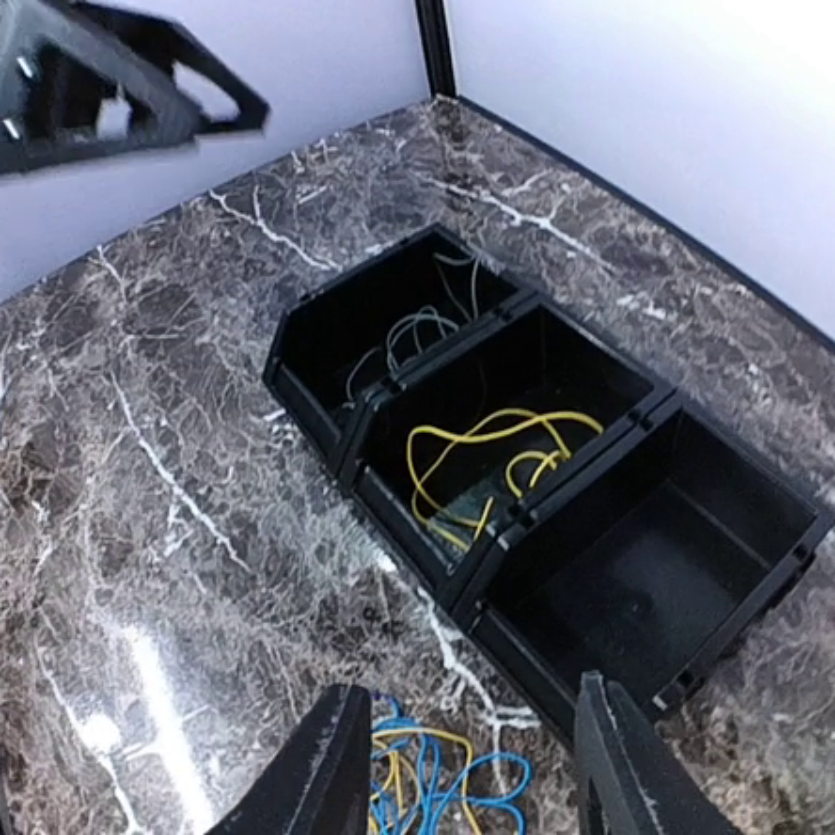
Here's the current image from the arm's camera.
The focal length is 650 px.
measured fingertip distance to the marble at pixel (177, 576):
38 cm.
axial distance tip to the black three-compartment tray at pixel (625, 561):
23 cm.
the black three-compartment tray at pixel (625, 561) offset left or right:
Right 9 cm.
